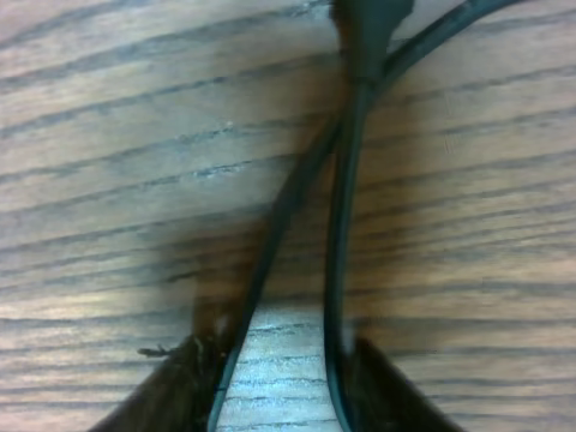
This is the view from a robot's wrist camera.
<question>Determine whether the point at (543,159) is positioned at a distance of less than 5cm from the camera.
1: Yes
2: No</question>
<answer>2</answer>
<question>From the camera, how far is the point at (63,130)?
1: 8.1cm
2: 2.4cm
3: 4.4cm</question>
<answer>1</answer>
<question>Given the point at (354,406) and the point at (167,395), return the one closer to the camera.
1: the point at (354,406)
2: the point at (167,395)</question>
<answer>2</answer>
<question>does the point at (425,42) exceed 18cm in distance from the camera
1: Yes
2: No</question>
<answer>2</answer>
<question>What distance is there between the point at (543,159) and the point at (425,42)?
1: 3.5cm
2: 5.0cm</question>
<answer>1</answer>
